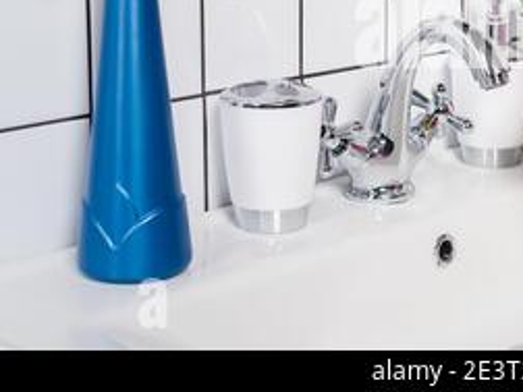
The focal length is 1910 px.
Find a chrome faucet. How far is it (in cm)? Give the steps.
Pixel: (405, 113)
Endpoints: (347, 196), (478, 32)
Size in the image = √((478 − 347)² + (196 − 32)²) = 210 px
True size ≈ 15.3 cm
Distance from the camera = focal length × true size ÷ size in the image = 1910 × 15.3 ÷ 210 = 139.2 cm
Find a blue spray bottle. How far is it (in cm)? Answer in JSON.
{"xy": [127, 92], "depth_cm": 120.3}
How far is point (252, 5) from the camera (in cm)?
135.6
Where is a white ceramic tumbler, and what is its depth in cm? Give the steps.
Pixel: (270, 152)
Endpoints: (270, 81), (270, 231)
Size in the image = 231 − 81 = 150 px
True size ≈ 10.2 cm
Distance from the camera = focal length × true size ÷ size in the image = 1910 × 10.2 ÷ 150 = 129.9 cm
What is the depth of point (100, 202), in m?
1.21
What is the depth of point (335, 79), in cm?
143.0
